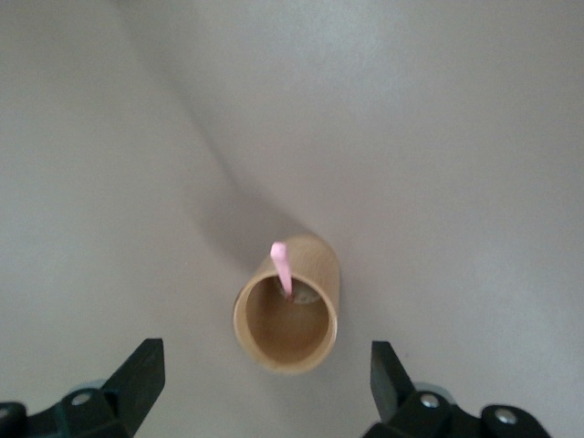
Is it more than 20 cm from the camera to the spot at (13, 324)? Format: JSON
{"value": true}
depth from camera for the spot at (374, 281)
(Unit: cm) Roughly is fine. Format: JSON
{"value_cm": 38}
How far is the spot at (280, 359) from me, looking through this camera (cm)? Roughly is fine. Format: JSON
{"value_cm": 28}
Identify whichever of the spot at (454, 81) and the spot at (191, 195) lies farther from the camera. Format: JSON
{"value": "spot at (191, 195)"}
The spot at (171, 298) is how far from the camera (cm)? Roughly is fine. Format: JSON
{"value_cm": 41}
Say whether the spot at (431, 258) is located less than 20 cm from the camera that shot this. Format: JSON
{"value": false}
